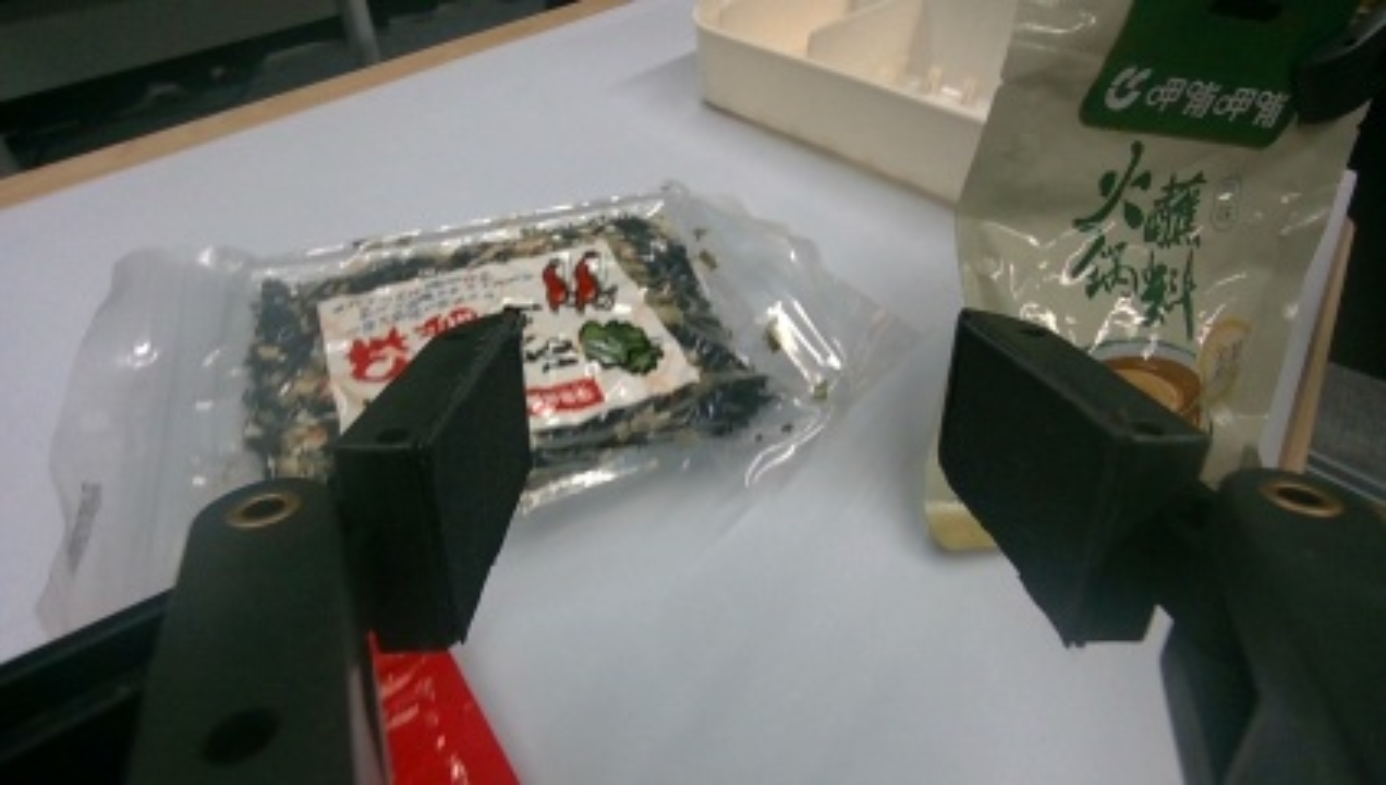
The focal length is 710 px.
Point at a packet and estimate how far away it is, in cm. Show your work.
Pixel: (1152, 188)
Endpoints: (978, 151), (1313, 251)
Size in pixels = √((1313 - 978)² + (251 - 151)²) = 350 px
Physical size ≈ 11.2 cm
Distance = focal length · physical size / size in pixels = 710 · 11.2 / 350 = 22.7 cm
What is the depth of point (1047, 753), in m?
0.188
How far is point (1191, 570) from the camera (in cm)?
7.0
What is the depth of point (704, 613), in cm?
21.0
